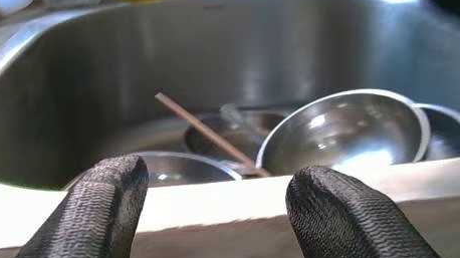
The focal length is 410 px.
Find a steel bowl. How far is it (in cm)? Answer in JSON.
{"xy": [369, 127], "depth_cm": 39.1}
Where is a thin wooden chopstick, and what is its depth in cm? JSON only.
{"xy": [181, 110], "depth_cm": 47.3}
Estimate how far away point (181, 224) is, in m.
0.139
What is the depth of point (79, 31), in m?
0.497
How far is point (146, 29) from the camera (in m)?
0.560
